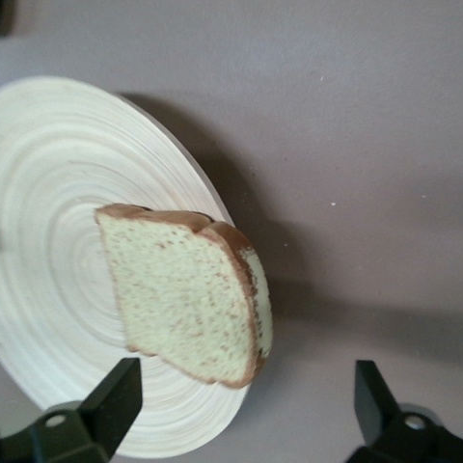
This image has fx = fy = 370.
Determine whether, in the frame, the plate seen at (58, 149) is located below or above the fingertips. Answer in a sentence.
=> In the frame, the plate seen at (58, 149) is above the fingertips.
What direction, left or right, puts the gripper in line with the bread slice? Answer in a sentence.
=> For the bread slice, it's left.
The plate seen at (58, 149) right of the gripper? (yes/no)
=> no
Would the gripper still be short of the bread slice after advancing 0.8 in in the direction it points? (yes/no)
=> yes
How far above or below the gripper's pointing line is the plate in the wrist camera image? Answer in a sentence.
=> You need 4.2 in up.
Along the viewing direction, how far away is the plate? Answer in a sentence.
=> It's roughly 10.1 in from the lens.
